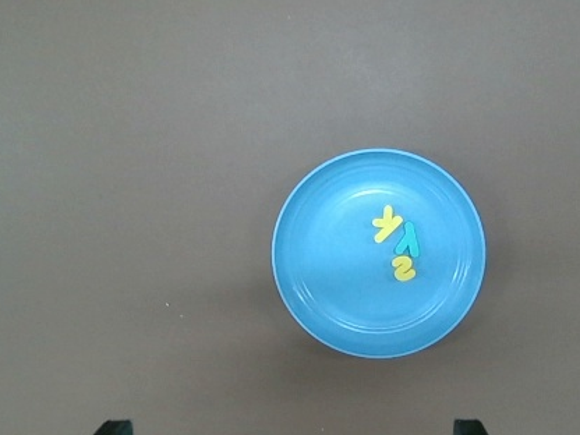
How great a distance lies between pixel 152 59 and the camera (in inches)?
20.74

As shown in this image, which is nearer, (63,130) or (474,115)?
(474,115)

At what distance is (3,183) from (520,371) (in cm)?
54.6

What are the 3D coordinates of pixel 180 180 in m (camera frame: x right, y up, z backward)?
(-0.106, 0.036, -0.535)

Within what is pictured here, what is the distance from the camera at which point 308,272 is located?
0.520 meters

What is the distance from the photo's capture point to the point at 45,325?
1.862ft

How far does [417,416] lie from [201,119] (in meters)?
0.362

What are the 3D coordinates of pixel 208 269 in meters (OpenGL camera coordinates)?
(-0.080, -0.052, -0.541)

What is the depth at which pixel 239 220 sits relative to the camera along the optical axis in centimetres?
53.3

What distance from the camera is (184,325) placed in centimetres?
55.0

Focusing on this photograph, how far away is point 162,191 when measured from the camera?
53.9 centimetres

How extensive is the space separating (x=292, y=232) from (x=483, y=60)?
23.9 centimetres

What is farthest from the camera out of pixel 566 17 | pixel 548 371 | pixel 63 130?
pixel 63 130

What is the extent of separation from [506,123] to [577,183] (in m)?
0.088

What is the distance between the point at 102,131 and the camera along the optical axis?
0.540 meters

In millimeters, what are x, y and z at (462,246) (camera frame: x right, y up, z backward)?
(162, -27, -497)

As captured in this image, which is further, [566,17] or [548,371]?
[548,371]

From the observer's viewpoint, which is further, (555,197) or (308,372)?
(308,372)

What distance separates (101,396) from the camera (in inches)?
22.37

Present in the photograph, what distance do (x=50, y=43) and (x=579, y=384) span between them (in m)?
0.612

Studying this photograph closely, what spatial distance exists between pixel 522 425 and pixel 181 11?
52.2 centimetres

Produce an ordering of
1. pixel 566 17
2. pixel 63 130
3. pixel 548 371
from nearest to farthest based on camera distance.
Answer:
pixel 566 17 → pixel 548 371 → pixel 63 130

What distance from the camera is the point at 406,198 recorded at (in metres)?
0.504
